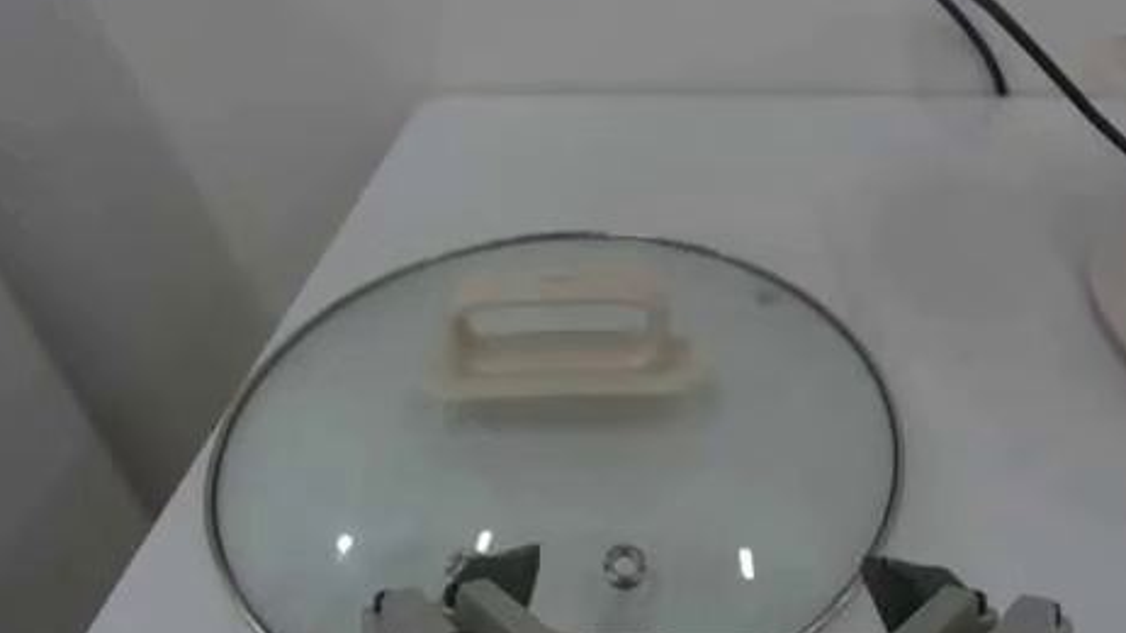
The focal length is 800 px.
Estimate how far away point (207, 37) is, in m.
0.594
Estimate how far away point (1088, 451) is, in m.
0.336
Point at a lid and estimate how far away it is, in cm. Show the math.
Location: (594, 395)
Edges: (207, 501), (891, 402)
Size in pixels = √((891 − 207)² + (501 − 402)²) = 691 px
True size ≈ 28.0 cm
Distance from the camera = focal length × true size / size in pixels = 800 × 28.0 / 691 = 32.4 cm
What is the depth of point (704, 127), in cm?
57.8
